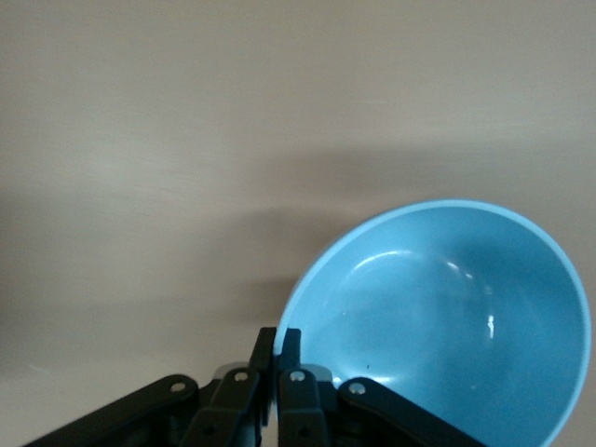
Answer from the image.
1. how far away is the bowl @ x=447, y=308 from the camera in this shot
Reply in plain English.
The depth is 181 mm.
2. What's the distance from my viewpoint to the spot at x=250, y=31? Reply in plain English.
213 mm, roughly.
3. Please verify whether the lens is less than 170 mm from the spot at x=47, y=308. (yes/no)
No.
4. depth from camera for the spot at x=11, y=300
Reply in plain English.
223 mm, roughly.
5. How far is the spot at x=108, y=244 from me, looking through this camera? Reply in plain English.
Roughly 223 mm from the viewpoint.
